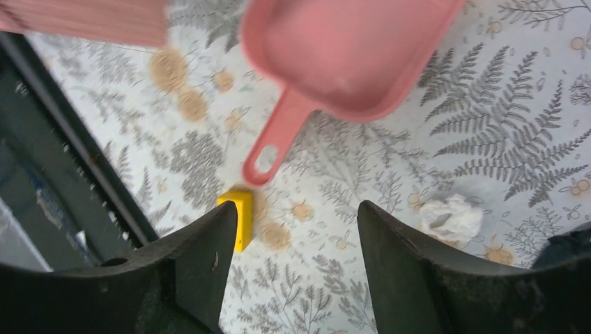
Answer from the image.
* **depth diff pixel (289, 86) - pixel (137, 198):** -83 millimeters
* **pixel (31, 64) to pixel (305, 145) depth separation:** 47 millimeters
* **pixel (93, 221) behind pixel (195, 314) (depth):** 243 millimeters
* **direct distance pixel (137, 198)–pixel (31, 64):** 182 millimeters
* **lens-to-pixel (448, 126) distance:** 243 millimeters
